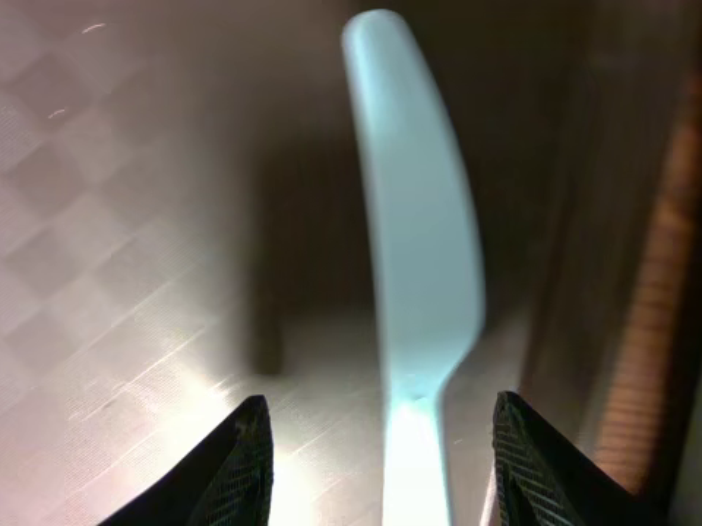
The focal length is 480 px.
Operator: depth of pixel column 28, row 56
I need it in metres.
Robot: 0.099 metres
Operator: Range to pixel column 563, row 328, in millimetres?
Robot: 113 millimetres
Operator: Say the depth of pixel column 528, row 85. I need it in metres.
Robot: 0.103 metres
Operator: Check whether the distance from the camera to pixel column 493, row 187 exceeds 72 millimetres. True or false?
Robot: true
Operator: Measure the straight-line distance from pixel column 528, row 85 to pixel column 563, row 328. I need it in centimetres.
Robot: 5.8 centimetres
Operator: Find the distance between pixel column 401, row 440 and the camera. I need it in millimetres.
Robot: 116 millimetres
